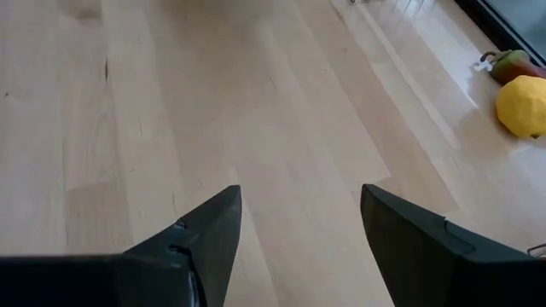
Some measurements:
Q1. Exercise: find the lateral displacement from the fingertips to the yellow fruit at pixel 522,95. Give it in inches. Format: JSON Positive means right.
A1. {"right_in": 9.6}

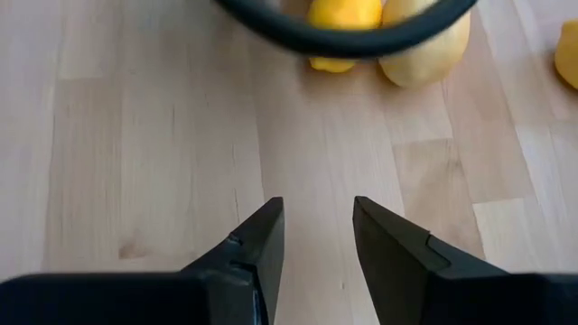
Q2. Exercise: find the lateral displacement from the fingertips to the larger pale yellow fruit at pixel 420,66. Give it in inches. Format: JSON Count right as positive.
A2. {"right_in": 2.8}

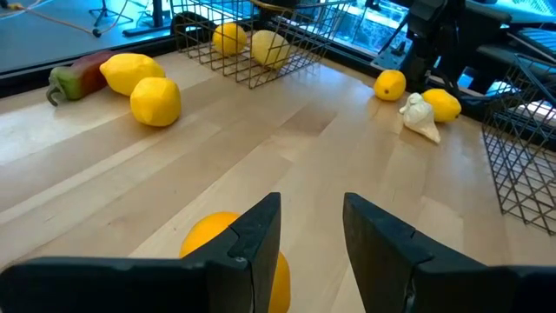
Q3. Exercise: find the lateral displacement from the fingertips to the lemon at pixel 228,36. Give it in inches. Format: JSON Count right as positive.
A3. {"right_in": -3.9}

